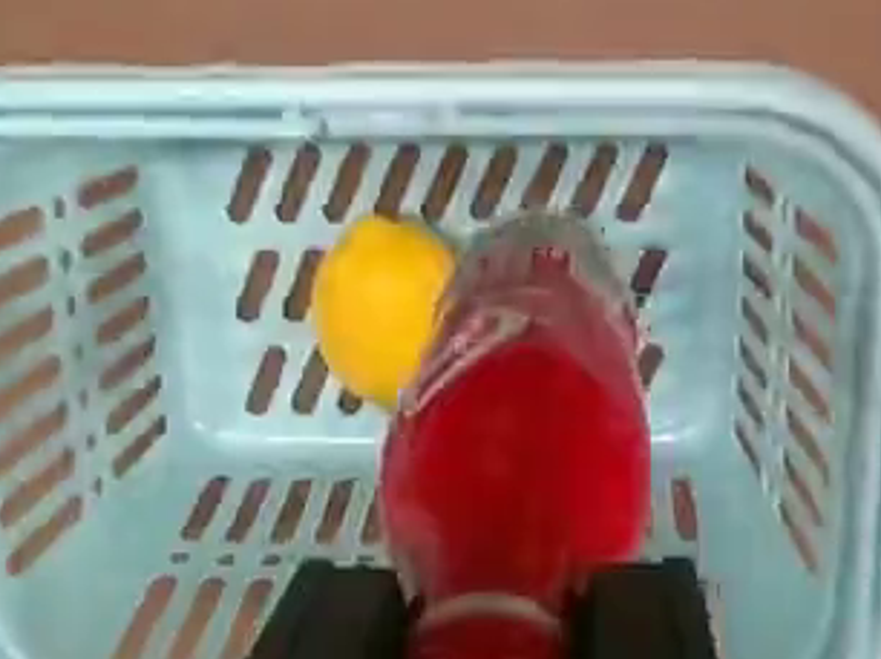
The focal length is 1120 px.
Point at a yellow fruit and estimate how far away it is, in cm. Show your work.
Location: (378, 303)
Edge pixels: (346, 389), (402, 220)
Span in pixels = √((402 - 346)² + (389 - 220)²) = 178 px
Physical span ≈ 7.6 cm
Depth = focal length · physical span / span in pixels = 1120 · 7.6 / 178 = 47.8 cm
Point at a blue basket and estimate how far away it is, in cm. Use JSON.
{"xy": [358, 93], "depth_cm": 30.6}
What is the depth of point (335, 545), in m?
0.46
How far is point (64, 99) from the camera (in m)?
0.31
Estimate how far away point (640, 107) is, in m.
0.31
